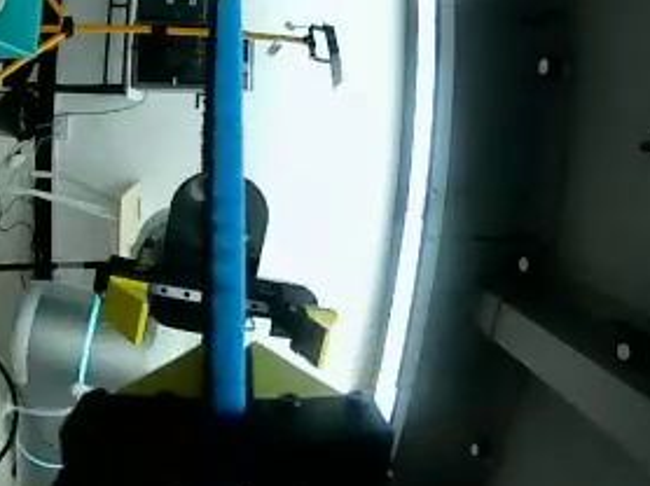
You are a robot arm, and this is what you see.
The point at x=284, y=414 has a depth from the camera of 8.5 cm.
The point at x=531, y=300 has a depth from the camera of 302.1 cm.
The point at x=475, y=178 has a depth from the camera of 323.9 cm.
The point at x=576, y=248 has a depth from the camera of 277.7 cm.
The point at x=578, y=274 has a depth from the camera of 275.2 cm.
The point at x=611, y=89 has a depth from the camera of 240.0 cm.
